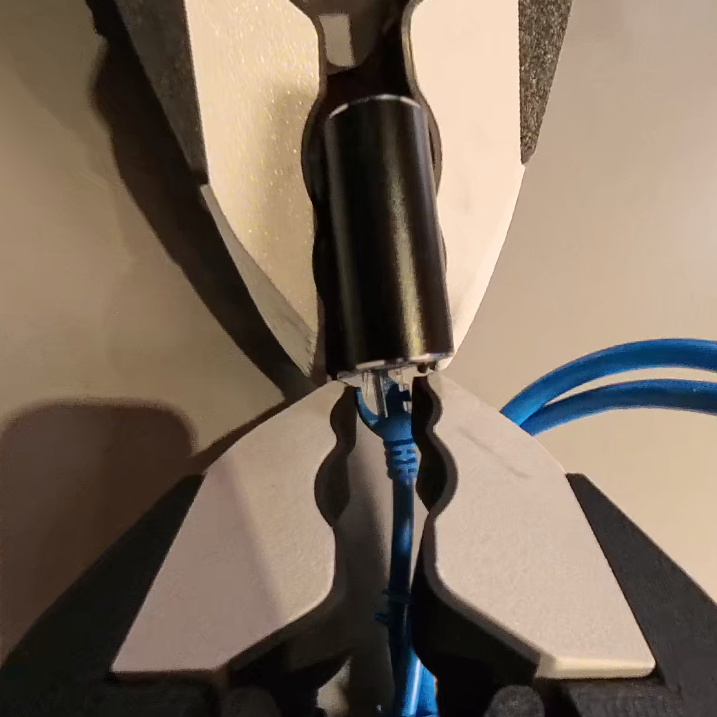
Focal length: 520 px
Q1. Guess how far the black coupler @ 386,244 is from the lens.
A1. Roughly 0.107 m

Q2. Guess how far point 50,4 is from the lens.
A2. Roughly 0.205 m

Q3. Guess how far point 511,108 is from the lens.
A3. Roughly 0.128 m

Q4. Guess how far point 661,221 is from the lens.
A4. Roughly 0.261 m

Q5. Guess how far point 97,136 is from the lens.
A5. Roughly 0.189 m

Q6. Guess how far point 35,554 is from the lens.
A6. Roughly 0.133 m

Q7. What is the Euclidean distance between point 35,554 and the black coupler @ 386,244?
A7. Roughly 0.117 m

